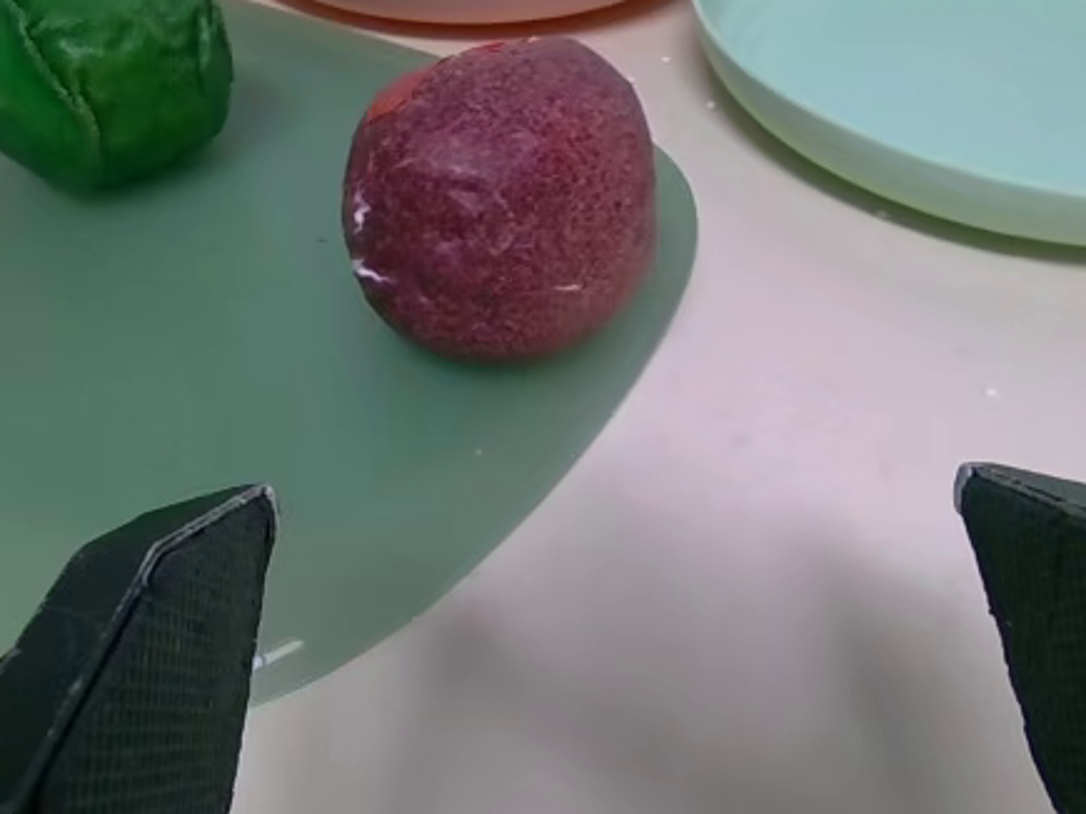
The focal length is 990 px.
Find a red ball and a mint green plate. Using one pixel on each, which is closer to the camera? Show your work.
Red ball: pixel (500, 225), depth ≈ 16.8 cm
Mint green plate: pixel (1057, 68), depth ≈ 27.2 cm
Depths: 16.8 < 27.2
Answer: red ball
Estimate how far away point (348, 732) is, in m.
0.141
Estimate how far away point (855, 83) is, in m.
0.263
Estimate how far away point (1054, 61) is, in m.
0.276
